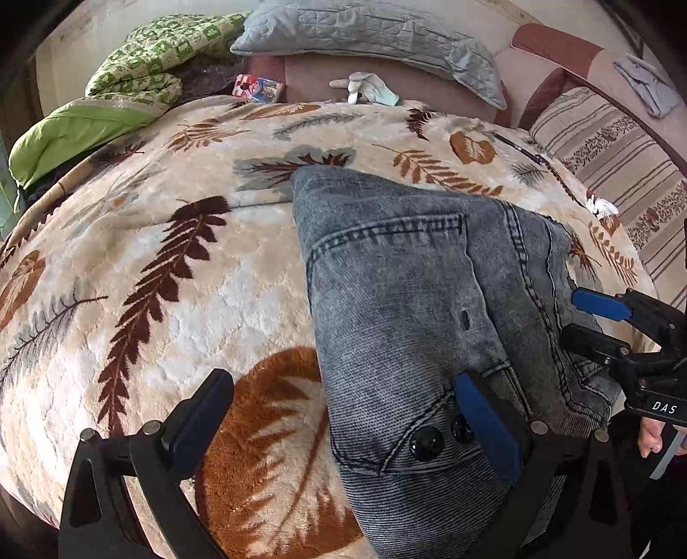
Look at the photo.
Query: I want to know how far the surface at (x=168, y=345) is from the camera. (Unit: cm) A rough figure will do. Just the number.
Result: 13
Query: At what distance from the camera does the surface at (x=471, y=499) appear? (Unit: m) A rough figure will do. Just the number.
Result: 0.07
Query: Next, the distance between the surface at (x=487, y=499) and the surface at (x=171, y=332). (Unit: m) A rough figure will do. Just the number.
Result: 0.19
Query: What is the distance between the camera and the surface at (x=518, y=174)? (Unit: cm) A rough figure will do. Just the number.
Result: 32
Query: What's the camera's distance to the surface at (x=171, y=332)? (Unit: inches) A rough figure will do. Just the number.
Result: 5
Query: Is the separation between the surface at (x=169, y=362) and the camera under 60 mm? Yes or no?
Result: no
